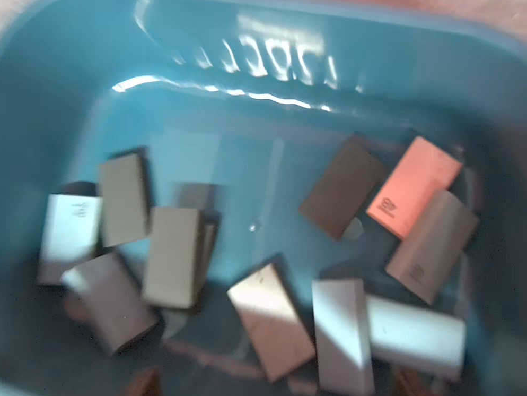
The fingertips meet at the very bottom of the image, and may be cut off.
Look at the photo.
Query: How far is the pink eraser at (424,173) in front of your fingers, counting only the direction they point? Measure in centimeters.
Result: 9.7
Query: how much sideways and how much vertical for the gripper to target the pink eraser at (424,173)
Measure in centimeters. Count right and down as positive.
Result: [+7.2, -1.6]
